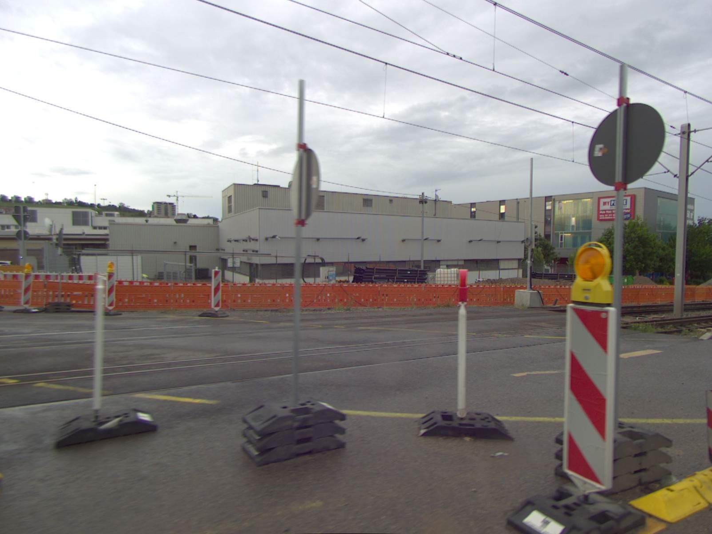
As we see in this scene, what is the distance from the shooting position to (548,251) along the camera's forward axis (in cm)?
7561

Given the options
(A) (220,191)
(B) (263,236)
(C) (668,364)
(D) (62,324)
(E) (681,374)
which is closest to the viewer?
(E) (681,374)

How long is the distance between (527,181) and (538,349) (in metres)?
14.0

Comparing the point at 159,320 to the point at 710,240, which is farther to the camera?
the point at 710,240

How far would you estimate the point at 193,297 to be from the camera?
1931 cm

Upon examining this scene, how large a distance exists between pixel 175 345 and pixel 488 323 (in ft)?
24.9

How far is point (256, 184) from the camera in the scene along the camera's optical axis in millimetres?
50461

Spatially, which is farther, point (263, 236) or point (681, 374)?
point (263, 236)

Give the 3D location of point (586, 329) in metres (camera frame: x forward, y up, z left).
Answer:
(2.66, -0.36, -1.39)

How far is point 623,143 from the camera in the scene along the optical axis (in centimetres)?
330

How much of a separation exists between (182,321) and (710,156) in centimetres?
2001

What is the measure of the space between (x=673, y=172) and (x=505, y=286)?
815 centimetres

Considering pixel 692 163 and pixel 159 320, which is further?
pixel 692 163

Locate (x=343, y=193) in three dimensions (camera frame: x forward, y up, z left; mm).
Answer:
(57068, 9180, 1702)

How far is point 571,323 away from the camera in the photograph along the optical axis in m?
2.75

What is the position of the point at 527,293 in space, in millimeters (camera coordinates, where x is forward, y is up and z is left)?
(20168, -1172, -7850)

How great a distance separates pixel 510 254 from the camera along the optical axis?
55.2 m

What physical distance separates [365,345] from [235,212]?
127 feet

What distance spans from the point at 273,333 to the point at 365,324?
254 centimetres

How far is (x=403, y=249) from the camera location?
148 ft

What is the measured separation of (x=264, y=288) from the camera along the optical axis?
18.1 metres

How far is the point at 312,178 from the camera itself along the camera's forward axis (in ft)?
11.4

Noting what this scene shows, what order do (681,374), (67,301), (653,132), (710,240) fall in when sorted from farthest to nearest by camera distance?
(710,240) → (67,301) → (681,374) → (653,132)
